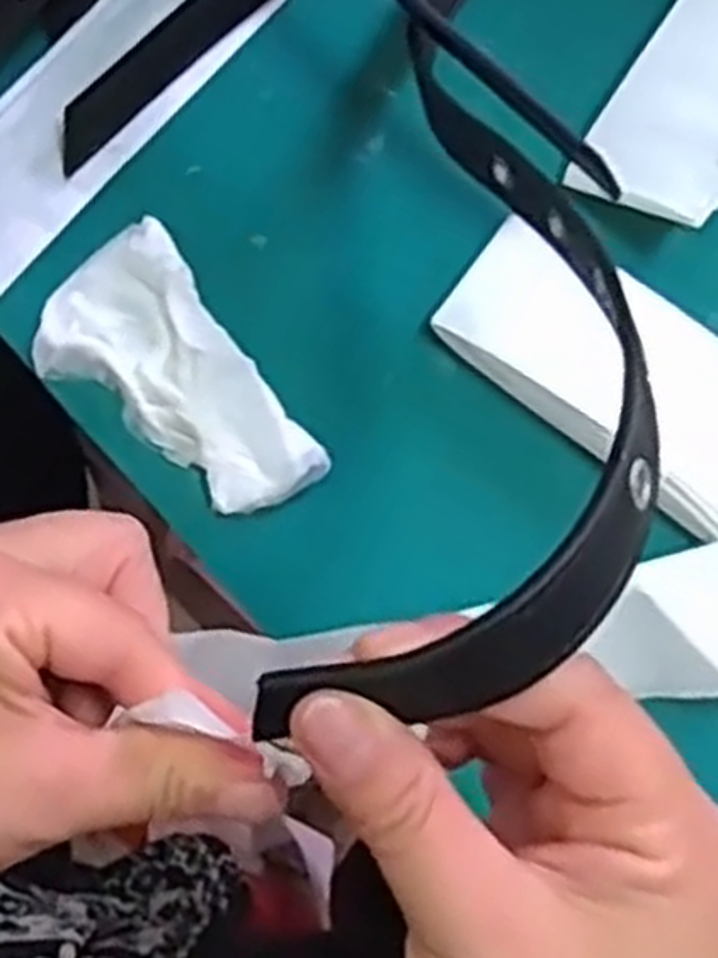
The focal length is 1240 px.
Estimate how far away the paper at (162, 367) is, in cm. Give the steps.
Endpoints: (89, 256), (273, 509)
Actual size ≈ 9.8 cm
Apparent size = √((273 - 89)² + (509 - 256)²) = 313 px
Depth = focal length · actual size / apparent size = 1240 · 9.8 / 313 = 38.8 cm
